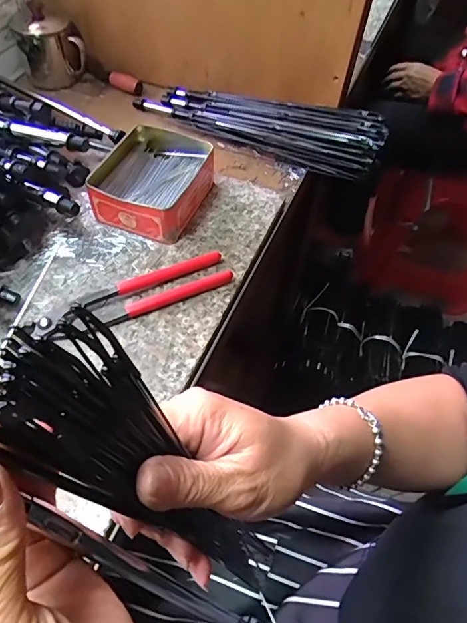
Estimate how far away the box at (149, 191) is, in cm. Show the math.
Opposite edges: (93, 170), (200, 206)
Actual size ≈ 12.2 cm
Size in the image = √((200 − 93)² + (206 − 170)²) = 113 px
Focal length ≈ 440 px
Distance from the camera = focal length × actual size / size in the image = 440 × 12.2 / 113 = 47.5 cm
